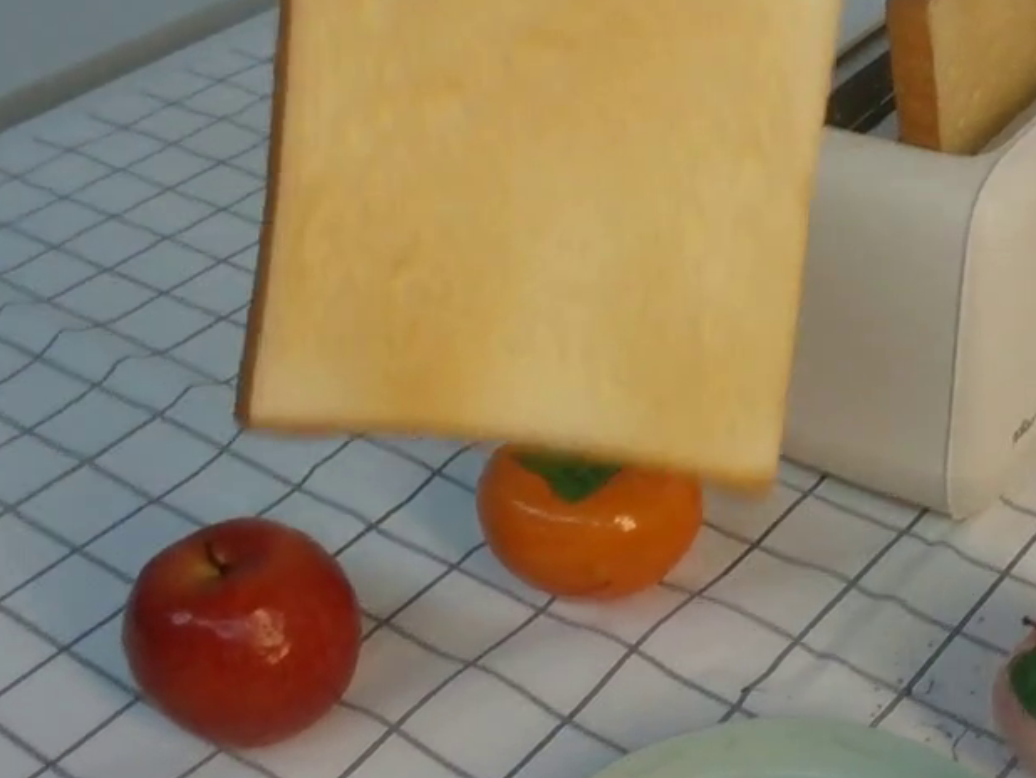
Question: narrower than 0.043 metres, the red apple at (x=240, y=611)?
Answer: no

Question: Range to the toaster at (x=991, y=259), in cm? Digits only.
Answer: 51.9

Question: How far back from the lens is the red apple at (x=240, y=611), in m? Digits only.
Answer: 0.508

